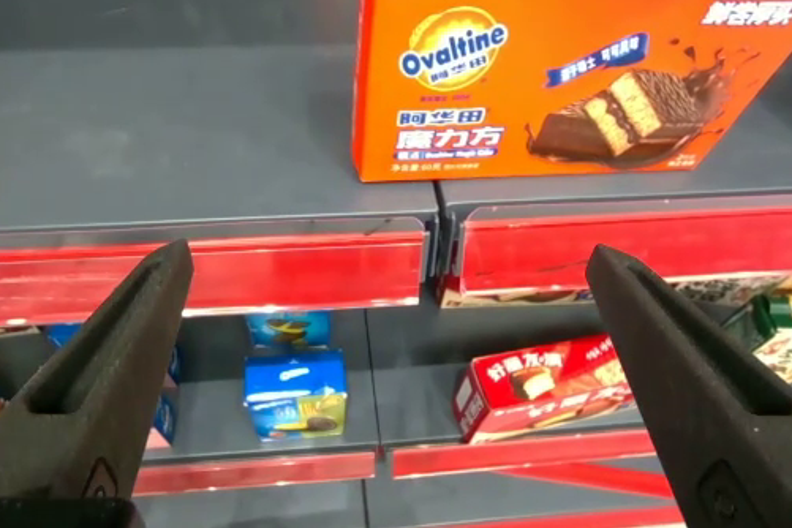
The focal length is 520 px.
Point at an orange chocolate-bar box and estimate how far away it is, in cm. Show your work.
Location: (566, 86)
Edge pixels: (356, 86), (762, 86)
Span in pixels = 762 - 356 = 406 px
Physical span ≈ 17.9 cm
Distance from the camera = focal length × physical span / span in pixels = 520 × 17.9 / 406 = 22.9 cm
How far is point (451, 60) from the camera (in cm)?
20.5
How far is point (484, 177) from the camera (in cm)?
26.4
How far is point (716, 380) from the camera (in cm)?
8.5
